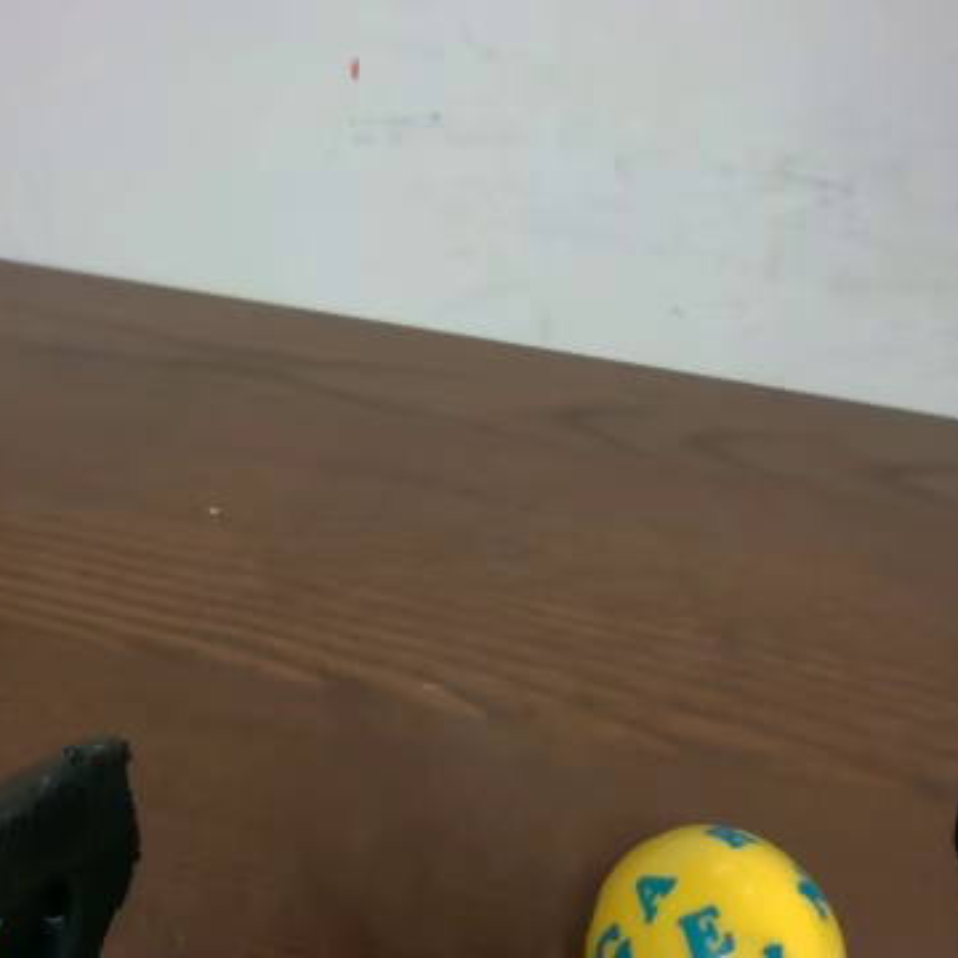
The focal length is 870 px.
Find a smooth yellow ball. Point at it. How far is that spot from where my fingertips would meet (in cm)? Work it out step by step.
Where the fingertips would meet: at (526, 786), depth ≈ 9.5 cm
Smooth yellow ball: at (709, 895), depth ≈ 20.3 cm
Ahead = object depth - fingertip depth = 20.3 - 9.5 = 10.8 cm
Right of the fingertips ≈ 4.2 cm
Down from the fingertips ≈ 6.4 cm
Straight-line distance = √(ahead² + right² + down²) = √(10.8² + 4.2² + 6.4²) = 13.2 cm
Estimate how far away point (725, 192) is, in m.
0.544
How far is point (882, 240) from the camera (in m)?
0.548
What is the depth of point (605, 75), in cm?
51.7
